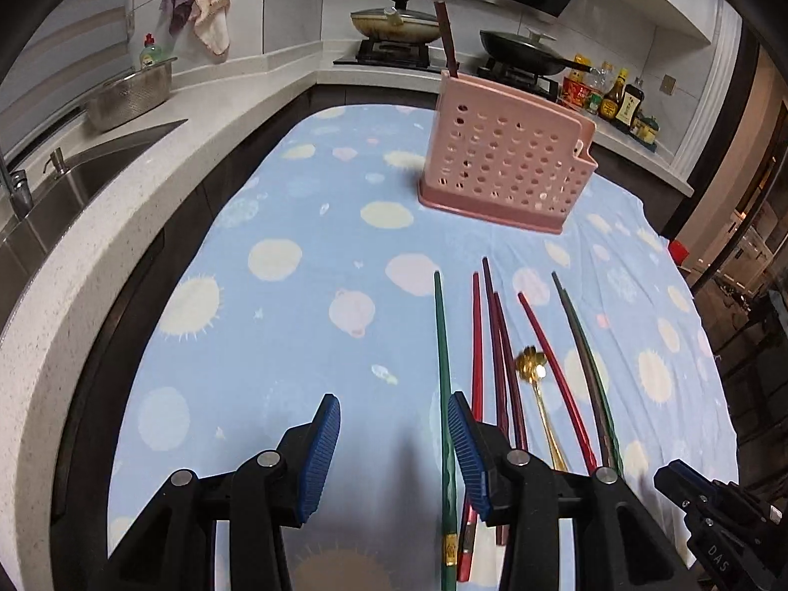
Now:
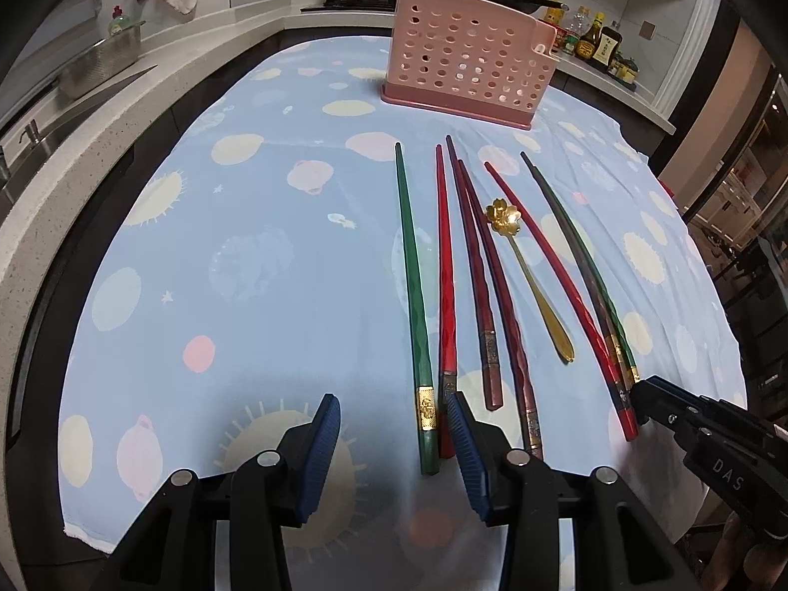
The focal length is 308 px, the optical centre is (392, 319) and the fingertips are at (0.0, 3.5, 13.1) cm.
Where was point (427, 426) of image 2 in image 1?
[450, 562]
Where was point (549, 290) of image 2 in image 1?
[562, 436]
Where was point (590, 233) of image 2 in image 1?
[607, 362]
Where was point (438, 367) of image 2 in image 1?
[462, 516]
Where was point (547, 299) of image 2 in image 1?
[558, 446]
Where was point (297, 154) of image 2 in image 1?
[337, 281]
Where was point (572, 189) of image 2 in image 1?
[596, 311]
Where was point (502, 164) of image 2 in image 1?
[533, 291]
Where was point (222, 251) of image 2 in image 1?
[271, 395]
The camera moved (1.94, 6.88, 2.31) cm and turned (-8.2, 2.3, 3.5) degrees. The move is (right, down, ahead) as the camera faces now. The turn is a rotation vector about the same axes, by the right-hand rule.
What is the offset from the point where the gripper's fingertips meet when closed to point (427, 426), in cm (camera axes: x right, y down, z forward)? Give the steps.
Match in image 1: (450, 562)
Lens distortion: too large to triangulate
Depth ≈ 13.0 cm
Right of the camera ≈ 1.6 cm
Down from the camera ≈ 4.7 cm
From the fingertips = (right, down, depth) - fingertips = (1.6, 4.7, 13.0) - (0.0, 3.5, 13.1) = (1.6, 1.2, -0.1) cm
Between the fingers? maybe
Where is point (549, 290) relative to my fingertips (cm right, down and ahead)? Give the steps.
Match in image 1: (562, 436)
Lens distortion: too large to triangulate
Depth ≈ 17.9 cm
Right of the camera ≈ 10.1 cm
Down from the camera ≈ -1.9 cm
From the fingertips = (right, down, depth) - fingertips = (10.1, -1.9, 17.9) - (0.0, 3.5, 13.1) = (10.1, -5.4, 4.8) cm
Between the fingers? no
